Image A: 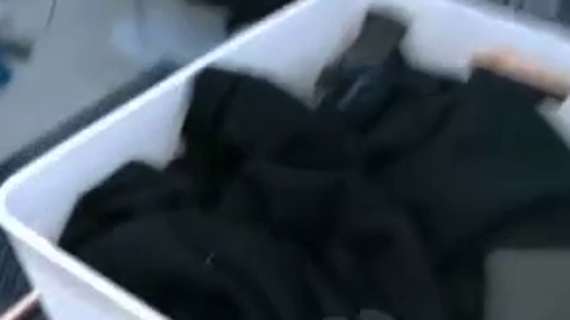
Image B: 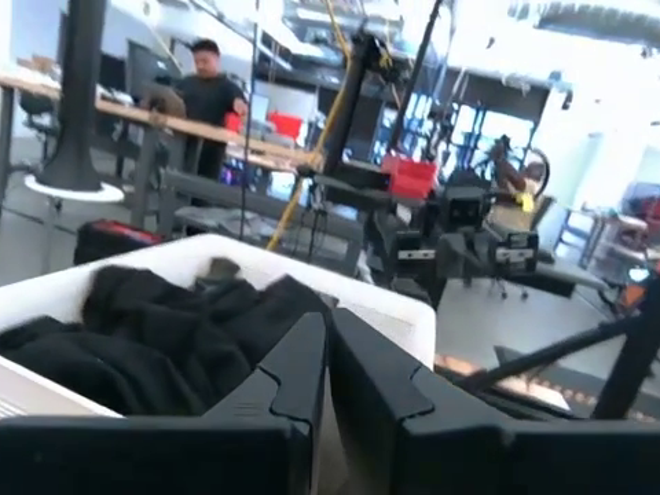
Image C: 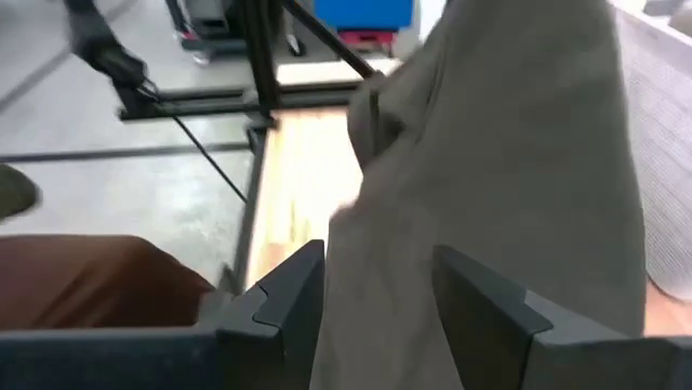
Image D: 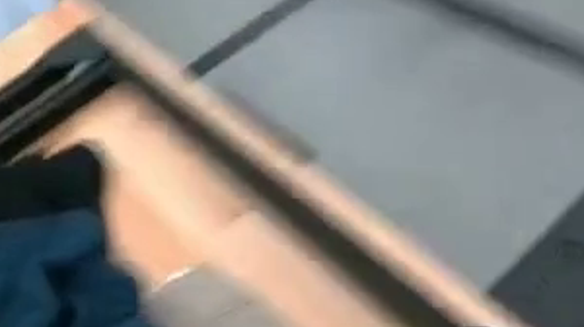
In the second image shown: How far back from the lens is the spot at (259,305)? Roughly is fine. About 38 centimeters.
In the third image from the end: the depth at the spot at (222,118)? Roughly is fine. Maybe 260 centimeters.
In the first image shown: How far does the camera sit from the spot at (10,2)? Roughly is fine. About 252 centimeters from the camera.
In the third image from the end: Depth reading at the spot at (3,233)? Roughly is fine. I'd estimate 260 centimeters.
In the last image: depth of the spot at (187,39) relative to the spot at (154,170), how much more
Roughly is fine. Something like 138 centimeters.
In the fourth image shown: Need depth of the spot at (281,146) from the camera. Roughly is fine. About 47 centimeters.
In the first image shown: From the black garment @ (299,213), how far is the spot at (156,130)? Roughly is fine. Roughly 12 centimeters.
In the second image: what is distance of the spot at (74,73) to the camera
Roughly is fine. About 161 centimeters.
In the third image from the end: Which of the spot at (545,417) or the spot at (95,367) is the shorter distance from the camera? The spot at (95,367), it seems.
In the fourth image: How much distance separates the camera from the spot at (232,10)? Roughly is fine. Its depth is about 192 centimeters.
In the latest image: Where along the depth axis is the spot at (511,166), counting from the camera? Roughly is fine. The depth is 137 centimeters.
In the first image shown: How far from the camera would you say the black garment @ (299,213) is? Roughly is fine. Estimated at 32 centimeters.
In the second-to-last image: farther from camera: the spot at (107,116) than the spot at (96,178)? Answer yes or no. yes
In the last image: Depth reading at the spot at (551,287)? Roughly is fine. Its depth is about 53 centimeters.
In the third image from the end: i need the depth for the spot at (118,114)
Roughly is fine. The camera is 240 centimeters from the spot at (118,114).
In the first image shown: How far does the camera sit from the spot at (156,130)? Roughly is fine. About 39 centimeters from the camera.
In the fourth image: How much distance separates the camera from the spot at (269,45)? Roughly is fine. 178 centimeters.
